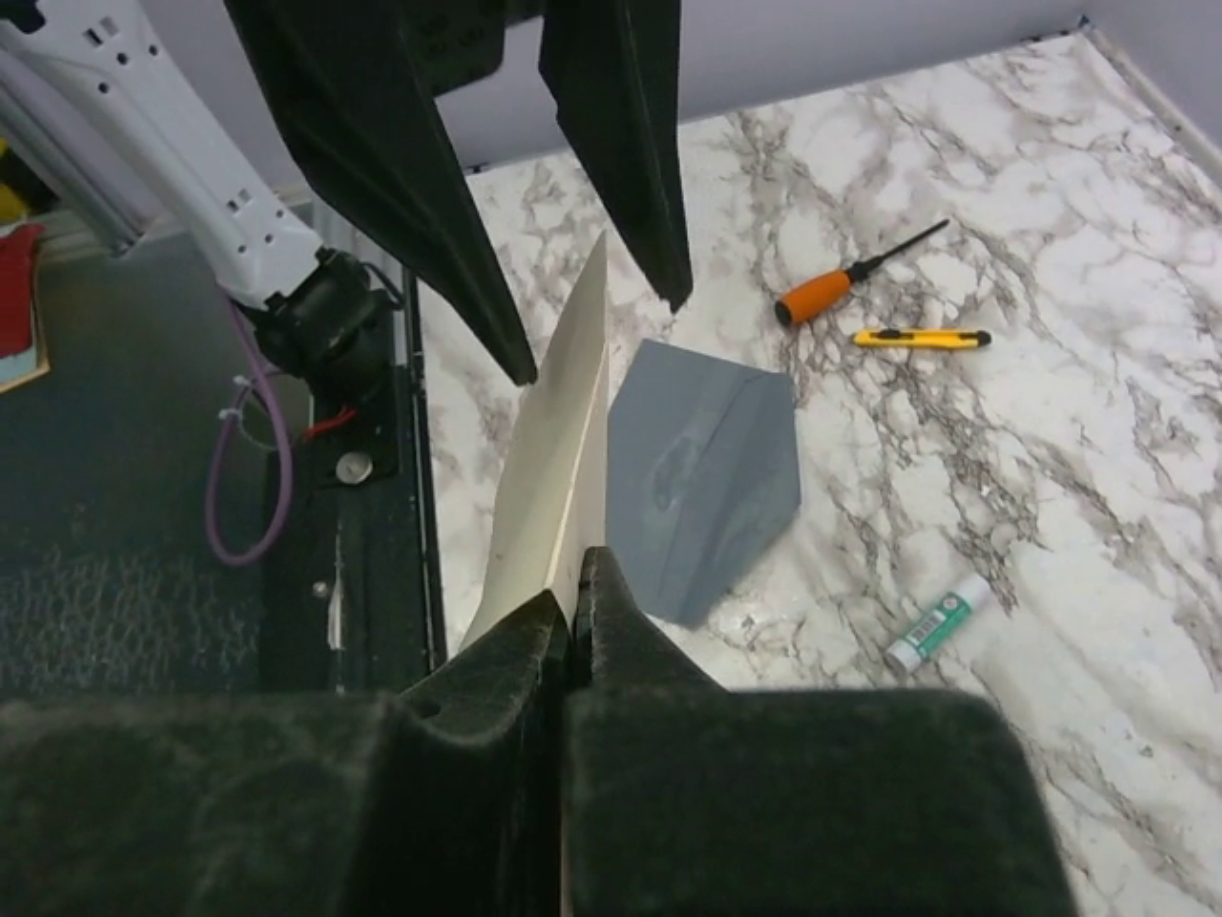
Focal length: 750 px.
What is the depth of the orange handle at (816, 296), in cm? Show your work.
Actual span ~ 6.7 cm
Opposite edges: (777, 316), (850, 279)
Span in the image = sqrt((850 - 777)**2 + (316 - 279)**2) = 82 px
Depth = focal length * actual span / span in the image = 750 * 6.7 / 82 = 61.3 cm
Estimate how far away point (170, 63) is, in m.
0.405
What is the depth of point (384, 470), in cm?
60.0
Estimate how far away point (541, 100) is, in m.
0.762
